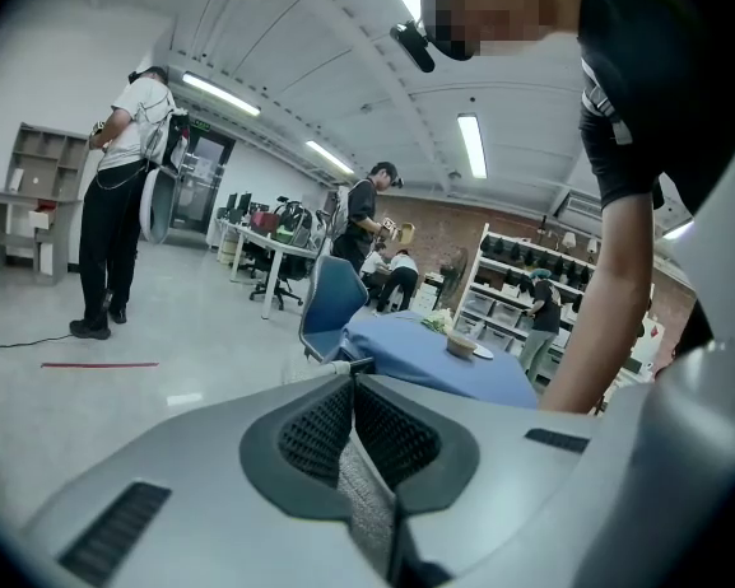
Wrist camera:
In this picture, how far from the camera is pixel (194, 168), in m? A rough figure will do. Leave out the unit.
2.8

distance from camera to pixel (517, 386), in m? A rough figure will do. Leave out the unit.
0.5

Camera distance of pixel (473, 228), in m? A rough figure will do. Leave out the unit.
3.6

